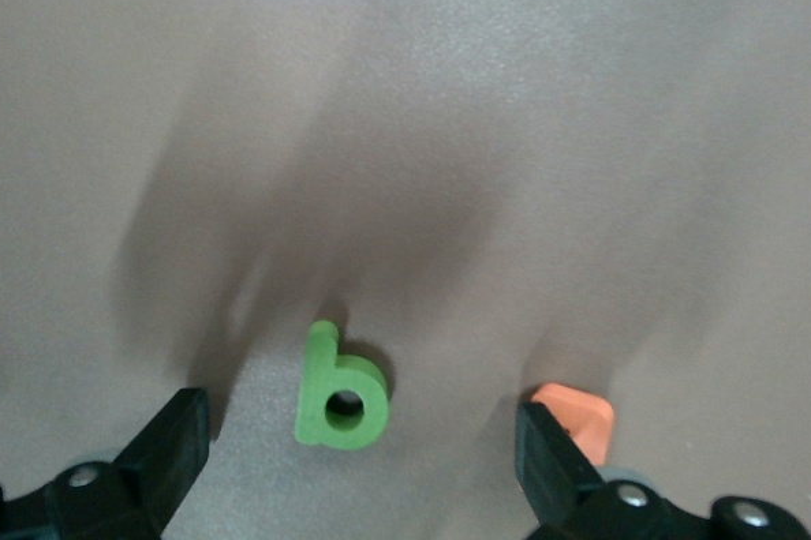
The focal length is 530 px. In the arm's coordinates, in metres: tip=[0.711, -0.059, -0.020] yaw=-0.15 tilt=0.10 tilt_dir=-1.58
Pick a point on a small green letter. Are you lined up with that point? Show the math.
Small green letter: at (331, 372)
Going straight down, the gripper lands at: (364, 418)
Error right in the image ~ -0.007 m
Error up in the image ~ 0.026 m
Image right, in the arm's axes = (cos(yaw), sin(yaw)) = (cos(-0.15), sin(-0.15)) = (0.989, -0.149)
Image up, in the arm's axes = (-sin(yaw), cos(yaw)) = (0.149, 0.989)
Move = error right * image right + error up * image up = -0.007 * (0.989, -0.149) + 0.026 * (0.149, 0.989) = (-0.003, 0.027) m
New position = tip + move = (0.711, -0.059) + (-0.003, 0.027) = (0.708, -0.032) m
Length of the move = sqrt((-0.003)**2 + 0.027**2) = 0.027 m
Lined up (within 0.02 m)? 0.027 >= 0.02, so no
